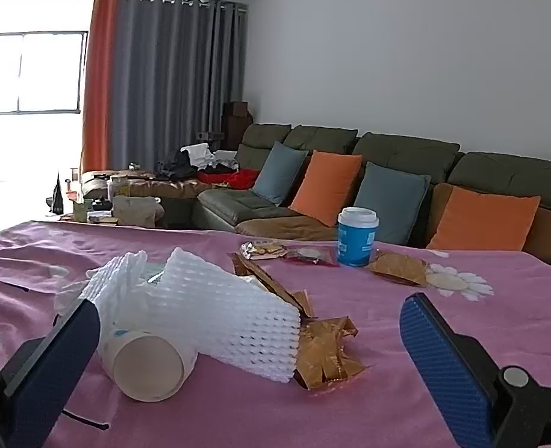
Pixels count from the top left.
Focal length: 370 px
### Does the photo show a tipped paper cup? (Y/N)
Y

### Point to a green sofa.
(412, 155)

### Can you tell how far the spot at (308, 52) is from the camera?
3.03 m

